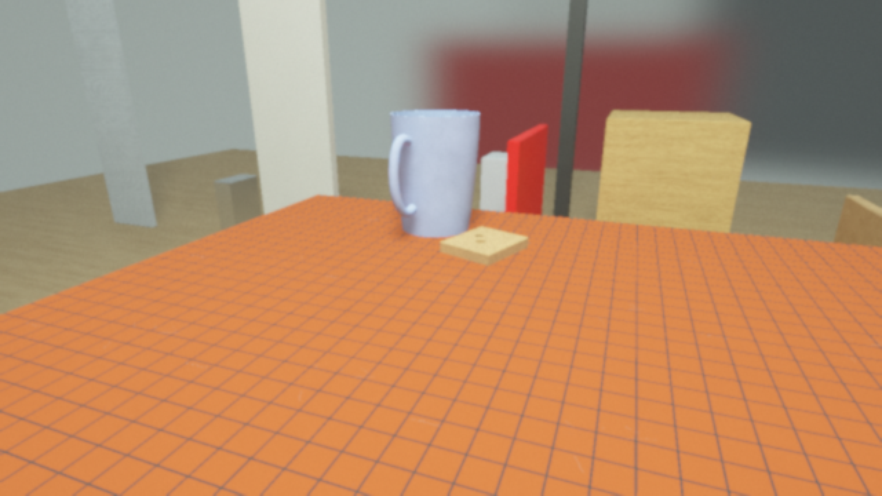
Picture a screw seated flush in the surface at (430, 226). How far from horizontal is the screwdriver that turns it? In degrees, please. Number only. 7
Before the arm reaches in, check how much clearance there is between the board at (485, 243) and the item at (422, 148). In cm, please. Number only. 2
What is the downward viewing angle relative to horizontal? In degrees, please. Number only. 19
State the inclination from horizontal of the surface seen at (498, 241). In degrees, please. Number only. 1
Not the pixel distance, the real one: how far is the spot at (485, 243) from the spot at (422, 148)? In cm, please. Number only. 12
